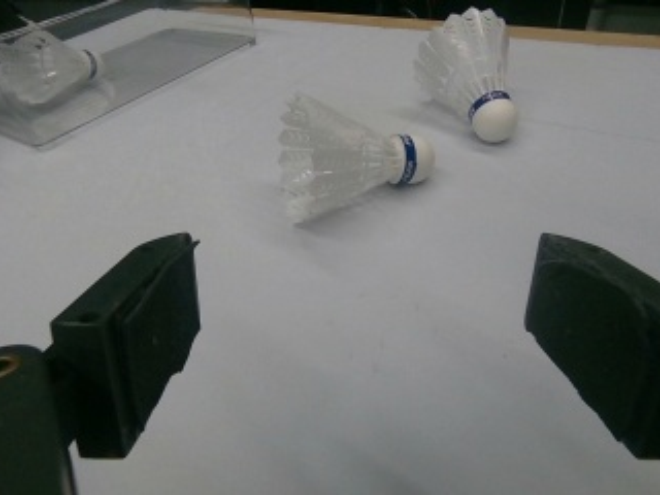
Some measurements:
the white plastic shuttlecock at 44,67 est. width: 6 cm.
